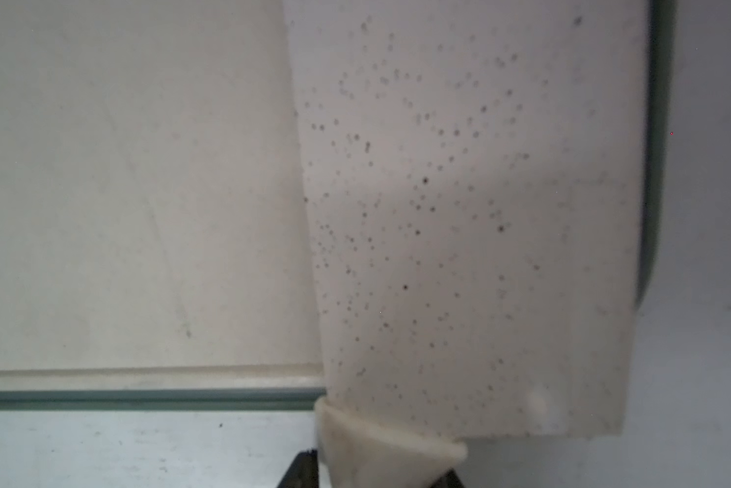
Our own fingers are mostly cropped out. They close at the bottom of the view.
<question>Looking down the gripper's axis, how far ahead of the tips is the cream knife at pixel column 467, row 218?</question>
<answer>6 millimeters</answer>
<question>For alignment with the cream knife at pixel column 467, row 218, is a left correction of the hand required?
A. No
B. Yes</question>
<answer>A. No</answer>
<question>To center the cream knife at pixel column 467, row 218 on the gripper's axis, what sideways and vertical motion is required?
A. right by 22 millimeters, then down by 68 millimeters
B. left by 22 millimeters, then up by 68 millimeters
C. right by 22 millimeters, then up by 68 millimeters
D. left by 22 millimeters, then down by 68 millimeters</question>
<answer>C. right by 22 millimeters, then up by 68 millimeters</answer>
